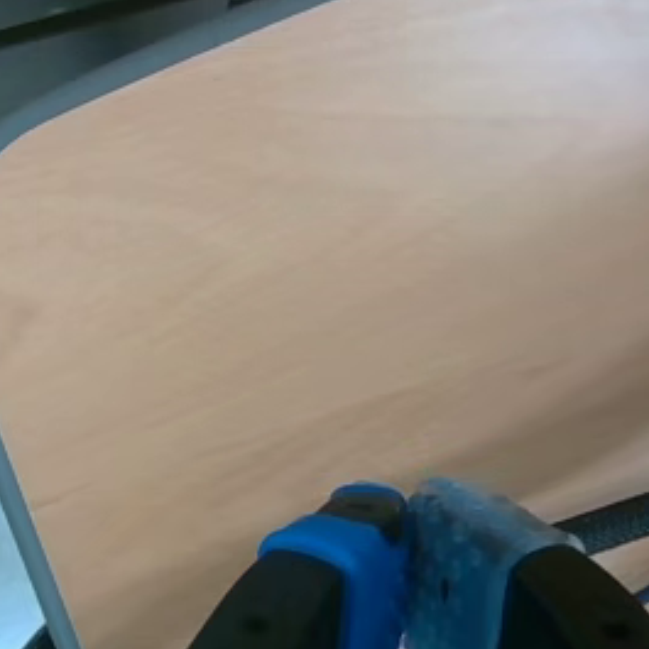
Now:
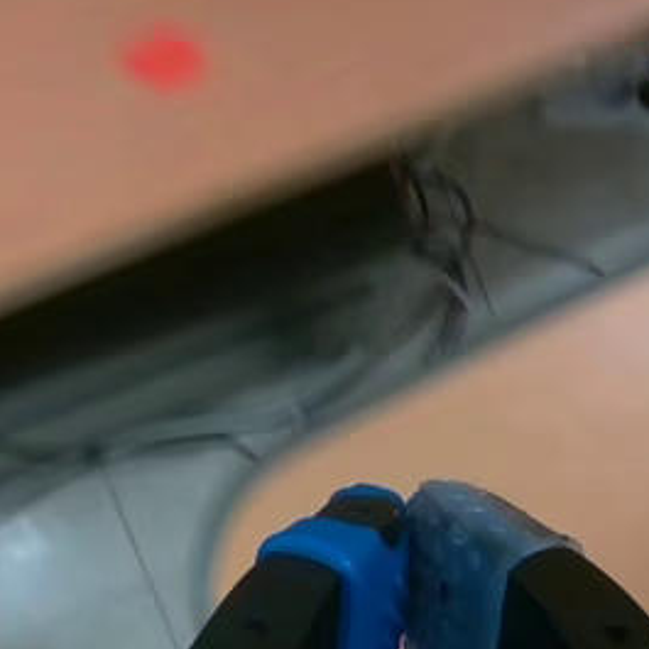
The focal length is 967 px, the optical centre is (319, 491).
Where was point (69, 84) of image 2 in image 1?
out of view
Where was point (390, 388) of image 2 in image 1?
[158, 50]
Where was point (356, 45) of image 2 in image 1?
out of view
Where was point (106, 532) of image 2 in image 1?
out of view
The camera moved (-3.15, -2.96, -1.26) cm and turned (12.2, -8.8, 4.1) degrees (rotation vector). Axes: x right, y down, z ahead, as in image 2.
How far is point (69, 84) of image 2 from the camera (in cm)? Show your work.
Match in image 1: out of view, so can't triangulate
Estimated depth ≈ 31.3 cm
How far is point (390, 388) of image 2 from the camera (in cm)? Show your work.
Match in image 1: (158, 50)
Lens distortion: small
With the camera's turn undone = (158, 50) rotated by (-12.2, 8.8, -4.1) degrees = (293, 291)
Disparity in x = 293 - 390 = -97 px
Pixels from centre = 293 - 319 = -26 px
Depth = (focal length * move right - pixels from centre * move ahead) / disparity = (967 * (-3.15) - (-26) * (-1.26)) / (-97) = (-3046.05 - 32.76) / (-97) = -3078.81 / (-97) = 31.7 cm
